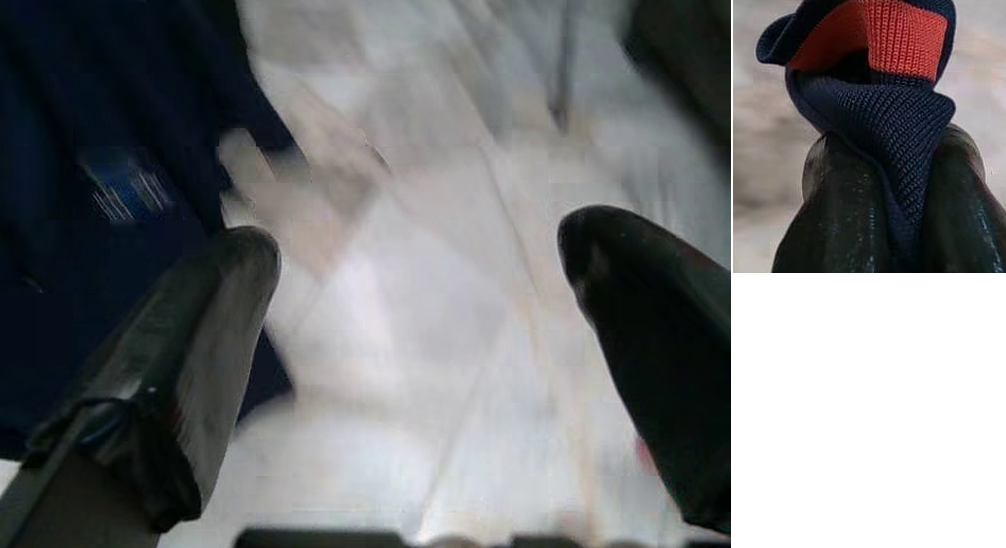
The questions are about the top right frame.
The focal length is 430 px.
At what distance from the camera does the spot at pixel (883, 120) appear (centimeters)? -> Roughly 7cm.
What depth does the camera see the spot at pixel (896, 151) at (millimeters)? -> Somewhere near 66mm.
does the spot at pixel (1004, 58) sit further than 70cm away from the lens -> Yes
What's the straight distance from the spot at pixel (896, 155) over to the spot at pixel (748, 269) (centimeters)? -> It comes to 79cm.
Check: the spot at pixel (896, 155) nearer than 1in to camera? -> No
